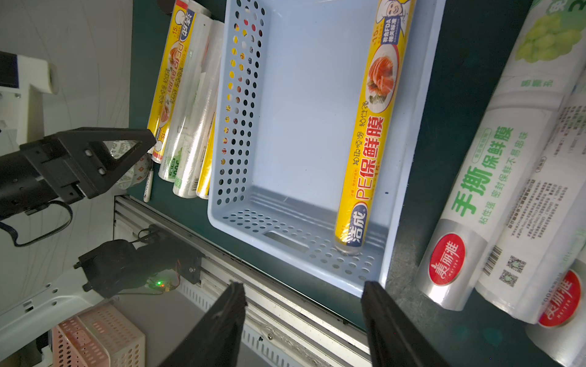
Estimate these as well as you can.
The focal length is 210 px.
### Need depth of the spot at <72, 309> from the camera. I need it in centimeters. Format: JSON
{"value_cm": 34.4}

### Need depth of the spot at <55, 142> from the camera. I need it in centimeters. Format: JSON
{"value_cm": 21.5}

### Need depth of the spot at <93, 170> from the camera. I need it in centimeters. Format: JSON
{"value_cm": 22.0}

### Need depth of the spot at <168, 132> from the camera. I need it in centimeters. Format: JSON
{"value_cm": 41.7}

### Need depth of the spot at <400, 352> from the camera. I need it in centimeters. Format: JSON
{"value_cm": 6.8}

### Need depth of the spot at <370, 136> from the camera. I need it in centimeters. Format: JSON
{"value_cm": 23.2}

